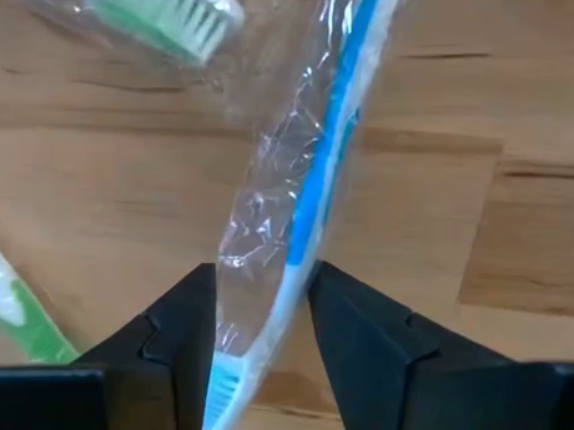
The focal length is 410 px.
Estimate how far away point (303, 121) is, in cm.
9.6
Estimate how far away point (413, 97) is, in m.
0.091
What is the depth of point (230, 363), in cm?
11.6
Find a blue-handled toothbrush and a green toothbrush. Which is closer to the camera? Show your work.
Blue-handled toothbrush: pixel (238, 370), depth: about 11.7 cm
Green toothbrush: pixel (180, 15), depth: about 8.9 cm
Depths: 8.9 < 11.7
Closer to the camera: green toothbrush
